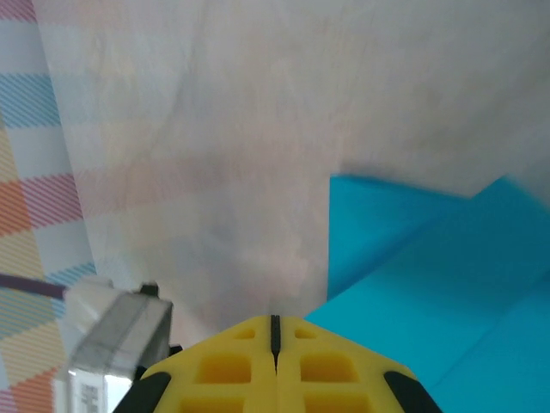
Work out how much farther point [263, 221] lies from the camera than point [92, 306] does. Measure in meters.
0.035 m.

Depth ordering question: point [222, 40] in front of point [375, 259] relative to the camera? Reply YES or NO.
NO.

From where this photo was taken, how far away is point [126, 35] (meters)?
0.262 m.

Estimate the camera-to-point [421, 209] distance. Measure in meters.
0.105 m.

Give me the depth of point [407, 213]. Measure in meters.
0.109 m.

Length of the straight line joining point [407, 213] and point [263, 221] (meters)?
0.083 m.

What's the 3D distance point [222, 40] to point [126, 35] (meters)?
0.138 m.

